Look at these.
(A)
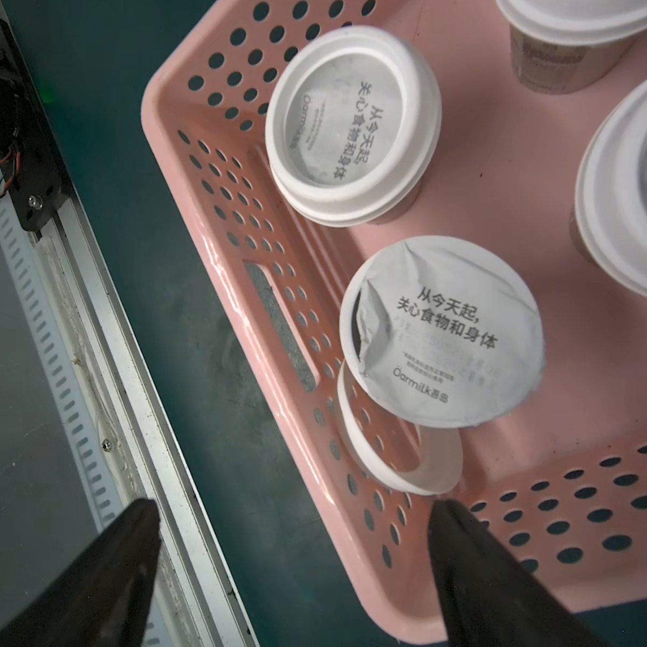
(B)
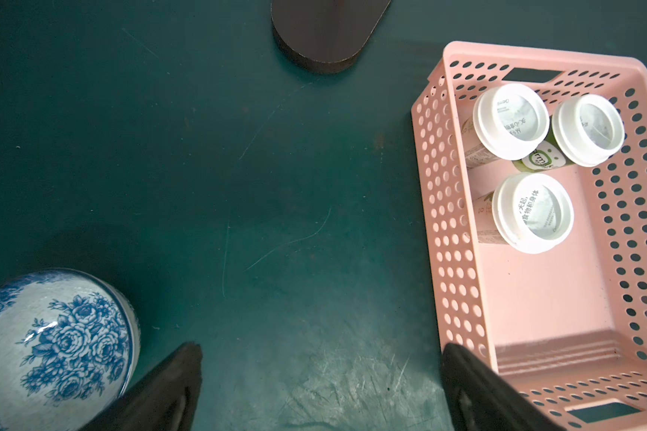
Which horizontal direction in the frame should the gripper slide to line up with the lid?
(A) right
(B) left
A
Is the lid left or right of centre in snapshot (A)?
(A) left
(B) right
B
